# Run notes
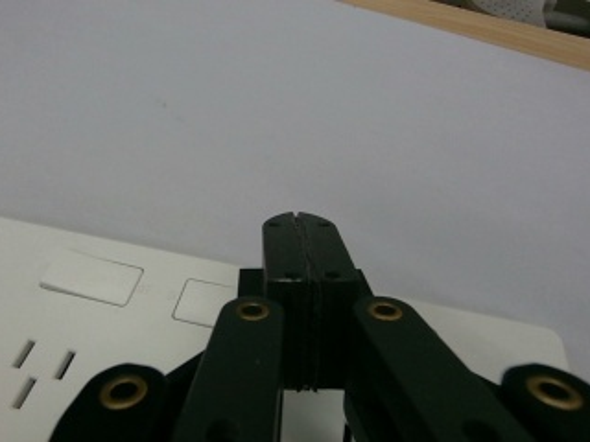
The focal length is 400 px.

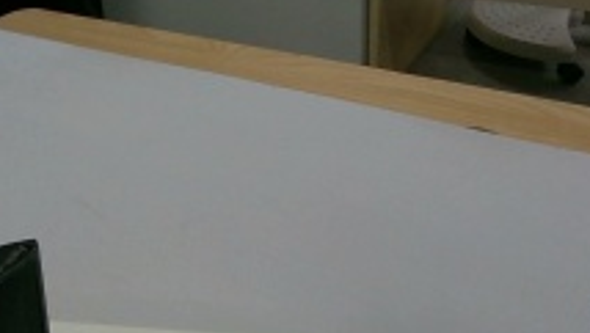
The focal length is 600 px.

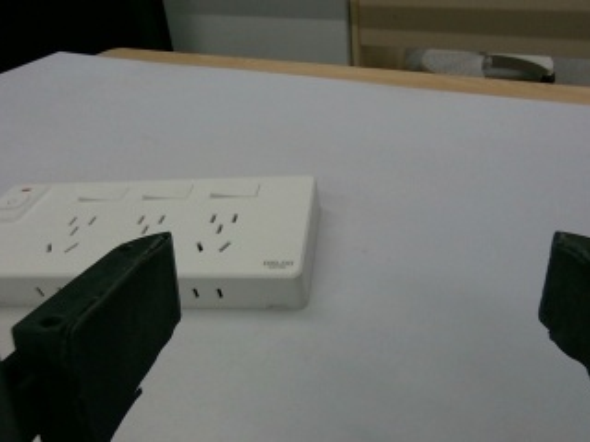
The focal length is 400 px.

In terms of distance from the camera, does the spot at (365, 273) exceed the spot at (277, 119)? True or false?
False.
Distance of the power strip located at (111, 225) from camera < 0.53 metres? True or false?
True.
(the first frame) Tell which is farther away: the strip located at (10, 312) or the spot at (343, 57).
The spot at (343, 57).
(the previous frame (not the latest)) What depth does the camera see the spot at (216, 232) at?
0.318 metres.
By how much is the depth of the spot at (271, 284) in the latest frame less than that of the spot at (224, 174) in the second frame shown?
0.166 metres.
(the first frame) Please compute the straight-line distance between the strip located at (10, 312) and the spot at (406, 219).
0.146 metres.
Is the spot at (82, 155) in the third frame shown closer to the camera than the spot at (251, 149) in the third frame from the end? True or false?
False.
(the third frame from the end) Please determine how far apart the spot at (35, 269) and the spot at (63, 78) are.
0.164 metres.
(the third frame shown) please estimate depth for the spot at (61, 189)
0.276 metres.
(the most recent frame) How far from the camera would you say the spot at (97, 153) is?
0.365 metres.
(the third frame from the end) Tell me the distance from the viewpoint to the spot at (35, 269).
0.118 metres.
